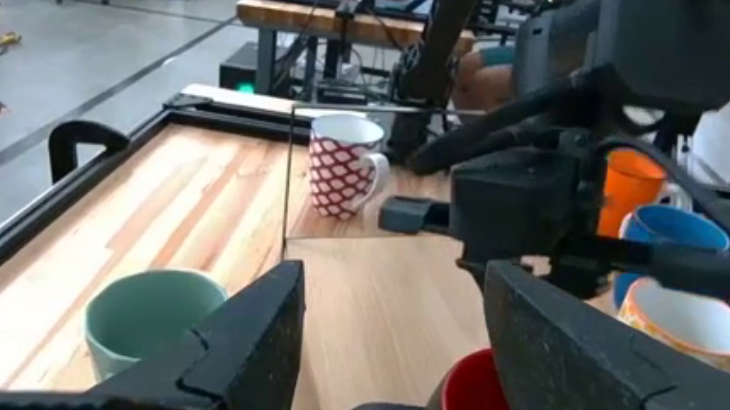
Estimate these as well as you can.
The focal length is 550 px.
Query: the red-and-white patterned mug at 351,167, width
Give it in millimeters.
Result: 90
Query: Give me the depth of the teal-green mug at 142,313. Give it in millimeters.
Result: 383
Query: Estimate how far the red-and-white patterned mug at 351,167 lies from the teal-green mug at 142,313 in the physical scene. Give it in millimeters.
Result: 301
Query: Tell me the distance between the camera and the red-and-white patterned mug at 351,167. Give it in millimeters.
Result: 622
